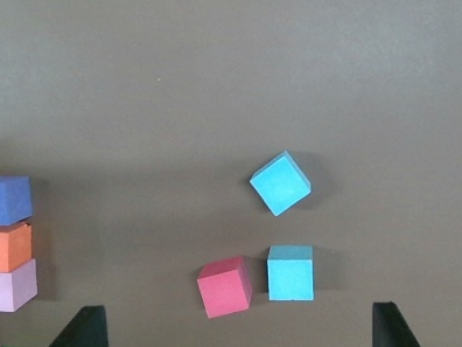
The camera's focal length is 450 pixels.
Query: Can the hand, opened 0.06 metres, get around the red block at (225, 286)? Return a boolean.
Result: False
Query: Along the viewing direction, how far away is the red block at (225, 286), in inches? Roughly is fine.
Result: 25
